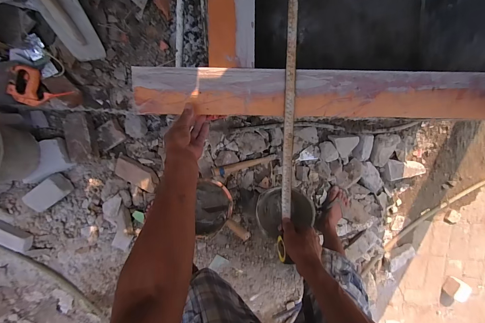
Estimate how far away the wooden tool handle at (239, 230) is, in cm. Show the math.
Opposite edges: (227, 220), (249, 239)
True size: about 11.6 cm
Apparent size = sqrt((249 - 227)^2 + (239 - 220)^2) = 29 px
Focal length: about 260 px
Distance = focal length * true size / apparent size = 260 * 11.6 / 29 = 104.0 cm
